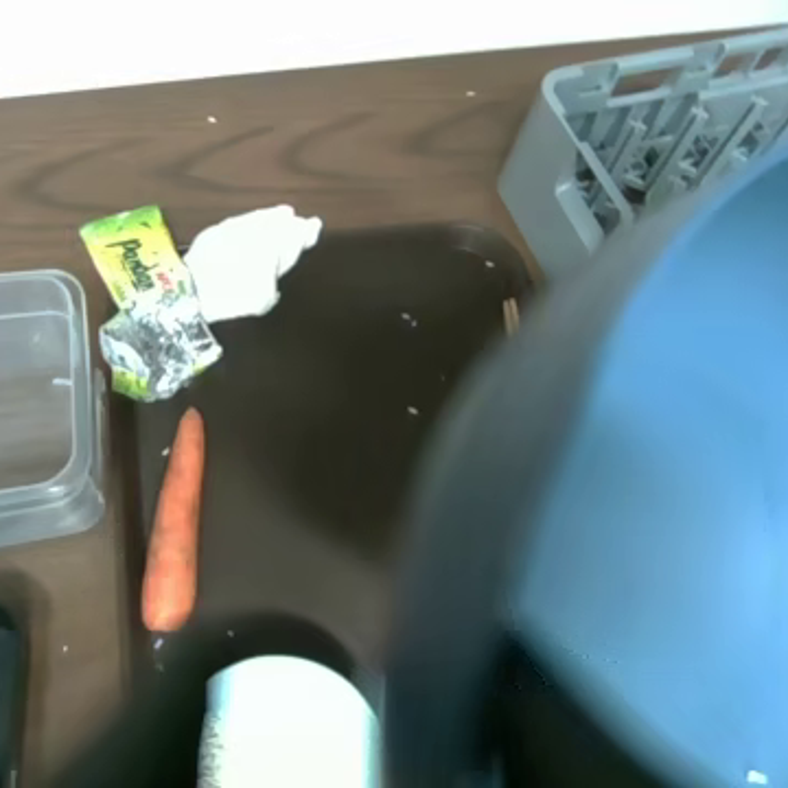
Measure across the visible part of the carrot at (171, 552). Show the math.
Real size ~ 13.0 cm
Edge pixels: (166, 632), (181, 416)
Apparent size = sqrt((181 - 166)**2 + (632 - 416)**2) = 217 px
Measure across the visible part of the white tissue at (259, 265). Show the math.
Real size ~ 6.8 cm
Edge pixels: (246, 215), (270, 306)
Apparent size = sqrt((270 - 246)**2 + (306 - 215)**2) = 94 px
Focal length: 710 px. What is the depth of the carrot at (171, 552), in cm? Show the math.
Distance from the camera = focal length * real size / apparent size = 710 * 13.0 / 217 = 42.5 cm
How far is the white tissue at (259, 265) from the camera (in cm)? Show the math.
Distance from the camera = focal length * real size / apparent size = 710 * 6.8 / 94 = 51.4 cm
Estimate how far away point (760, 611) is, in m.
0.19
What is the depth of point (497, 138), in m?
0.60
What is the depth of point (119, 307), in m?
0.48
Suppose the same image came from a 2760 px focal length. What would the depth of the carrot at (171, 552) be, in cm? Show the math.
Distance from the camera = focal length * real size / apparent size = 2760 * 13.0 / 217 = 165.3 cm
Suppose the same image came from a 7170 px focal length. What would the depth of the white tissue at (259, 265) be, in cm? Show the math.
Distance from the camera = focal length * real size / apparent size = 7170 * 6.8 / 94 = 518.7 cm
